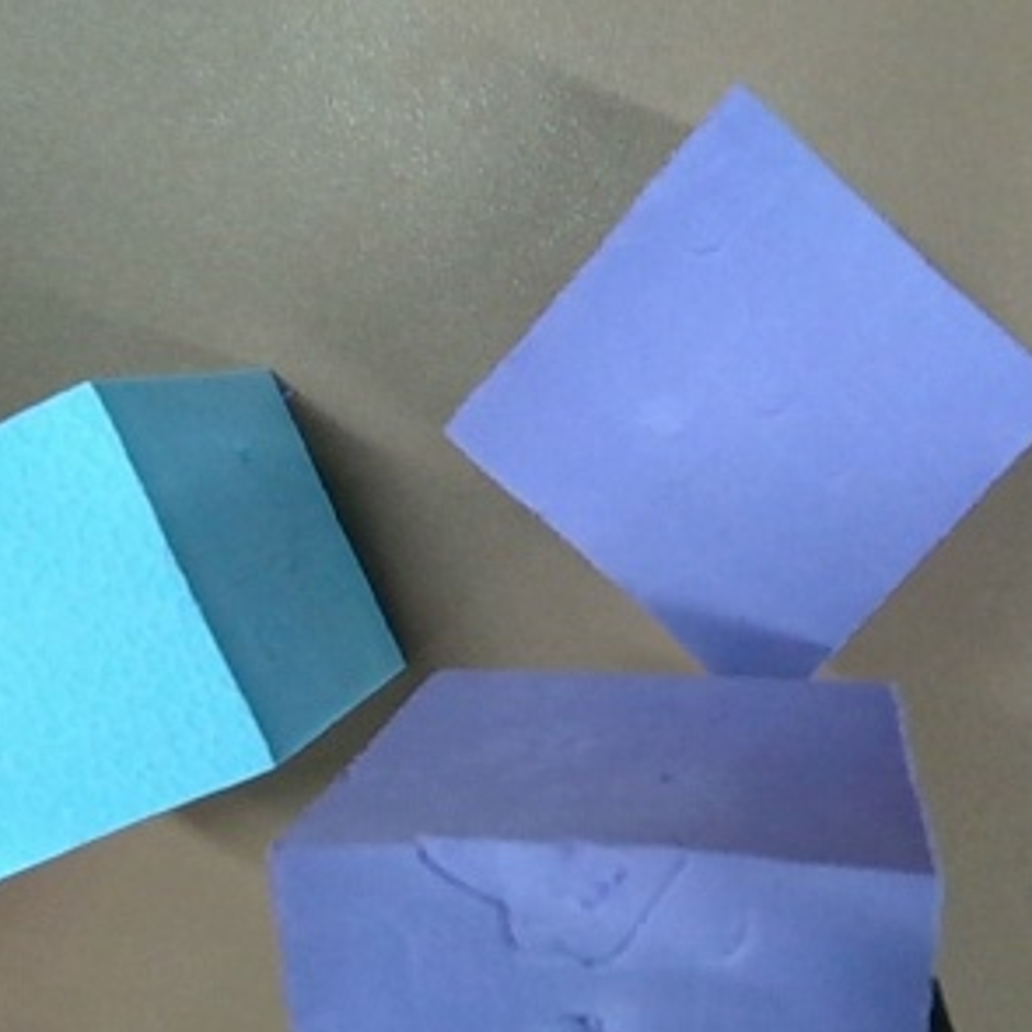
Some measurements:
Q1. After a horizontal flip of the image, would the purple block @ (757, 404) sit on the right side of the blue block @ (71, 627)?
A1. no

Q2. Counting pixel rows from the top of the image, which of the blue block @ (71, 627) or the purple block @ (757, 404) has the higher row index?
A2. the blue block

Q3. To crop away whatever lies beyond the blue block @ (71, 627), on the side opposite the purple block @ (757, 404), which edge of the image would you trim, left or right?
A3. left

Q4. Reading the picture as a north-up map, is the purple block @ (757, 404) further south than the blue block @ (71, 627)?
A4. no

